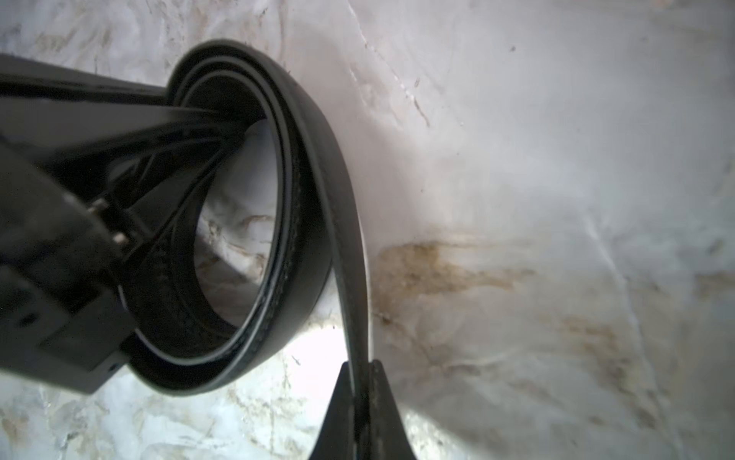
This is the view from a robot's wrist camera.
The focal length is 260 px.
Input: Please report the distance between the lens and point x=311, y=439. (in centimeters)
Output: 11.8 cm
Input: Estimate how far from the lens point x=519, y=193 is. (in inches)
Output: 3.6 in
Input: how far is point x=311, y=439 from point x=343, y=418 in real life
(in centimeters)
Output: 7.0 cm
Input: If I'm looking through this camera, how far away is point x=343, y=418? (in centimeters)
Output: 6.7 cm
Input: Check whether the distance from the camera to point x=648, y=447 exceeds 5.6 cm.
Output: yes
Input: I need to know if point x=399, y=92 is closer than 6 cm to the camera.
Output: no
